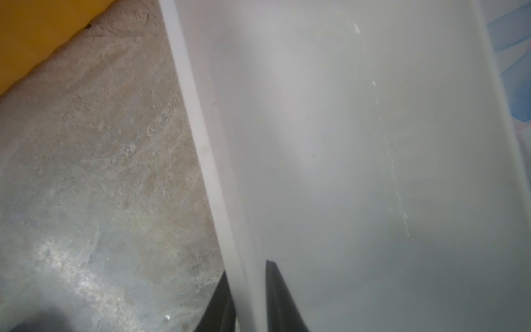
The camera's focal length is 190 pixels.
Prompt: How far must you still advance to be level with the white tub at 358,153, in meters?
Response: 0.073m.

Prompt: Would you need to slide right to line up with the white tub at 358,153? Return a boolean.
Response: True

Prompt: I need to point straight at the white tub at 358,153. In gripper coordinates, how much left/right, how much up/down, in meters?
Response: Right by 0.087m and up by 0.029m.

